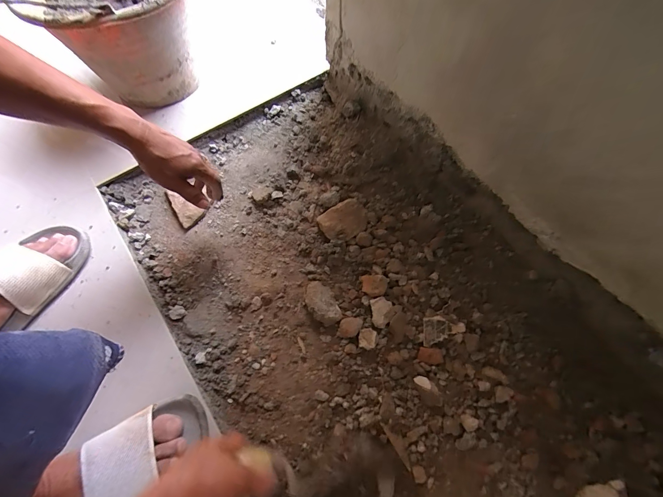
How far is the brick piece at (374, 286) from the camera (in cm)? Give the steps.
Endpoints: (360, 280), (388, 280)
Real span ~ 4.7 cm
Apparent span = 388 - 360 = 28 px
Focal length ~ 310 px
Depth = focal length * real span / apparent span = 310 * 4.7 / 28 = 52.0 cm
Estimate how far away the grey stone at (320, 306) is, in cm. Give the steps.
Endpoints: (310, 282), (331, 325)
Real span ~ 7.9 cm
Apparent span = sqrt((331 - 310)**2 + (325 - 282)**2) = 48 px
Depth = focal length * real span / apparent span = 310 * 7.9 / 48 = 51.0 cm
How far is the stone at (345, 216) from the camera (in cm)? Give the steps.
Endpoints: (324, 235), (365, 208)
Real span ~ 8.8 cm
Apparent span = sqrt((365 - 324)**2 + (235 - 208)**2) = 49 px
Depth = focal length * real span / apparent span = 310 * 8.8 / 49 = 55.7 cm
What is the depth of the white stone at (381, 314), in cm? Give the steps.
Endpoints: (381, 296), (381, 328)
Real span ~ 5.2 cm
Apparent span = 328 - 296 = 32 px
Depth = focal length * real span / apparent span = 310 * 5.2 / 32 = 50.4 cm
